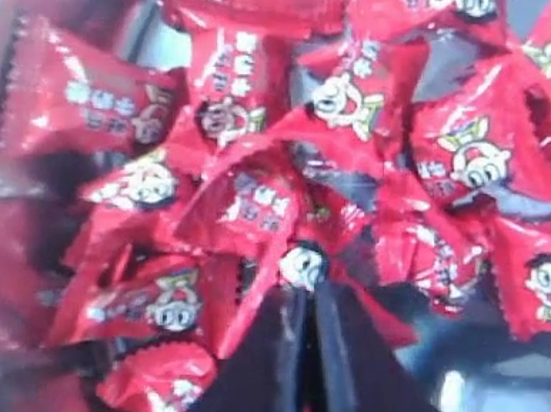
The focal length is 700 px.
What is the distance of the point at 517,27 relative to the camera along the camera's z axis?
0.510ft

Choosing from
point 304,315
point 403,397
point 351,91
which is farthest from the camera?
point 351,91

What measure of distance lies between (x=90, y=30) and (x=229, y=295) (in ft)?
0.23

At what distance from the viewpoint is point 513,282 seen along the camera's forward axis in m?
0.15

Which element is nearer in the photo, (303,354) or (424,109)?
(303,354)

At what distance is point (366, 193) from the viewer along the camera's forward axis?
15.8 cm

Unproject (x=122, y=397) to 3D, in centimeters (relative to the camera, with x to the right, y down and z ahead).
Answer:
(-3.4, 4.3, 16.7)

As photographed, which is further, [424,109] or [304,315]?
[424,109]

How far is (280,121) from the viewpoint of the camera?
154mm

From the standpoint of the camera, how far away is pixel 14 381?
0.500 ft

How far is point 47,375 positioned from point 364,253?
0.07 meters

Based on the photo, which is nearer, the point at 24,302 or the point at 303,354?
the point at 303,354

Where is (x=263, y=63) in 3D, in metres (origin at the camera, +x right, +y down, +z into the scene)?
(-0.003, -0.032, 0.154)

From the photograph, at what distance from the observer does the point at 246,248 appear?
6.23 inches

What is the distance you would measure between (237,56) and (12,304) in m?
0.07

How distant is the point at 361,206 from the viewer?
160mm

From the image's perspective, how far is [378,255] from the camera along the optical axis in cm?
15.4

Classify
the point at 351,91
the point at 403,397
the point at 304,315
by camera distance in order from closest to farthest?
the point at 403,397 < the point at 304,315 < the point at 351,91

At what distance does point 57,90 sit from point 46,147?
0.01 m

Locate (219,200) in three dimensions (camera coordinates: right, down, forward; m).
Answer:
(-0.012, -0.001, 0.156)

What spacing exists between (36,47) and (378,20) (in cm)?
7.3

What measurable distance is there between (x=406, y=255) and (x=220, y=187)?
43 mm

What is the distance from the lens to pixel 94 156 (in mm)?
163
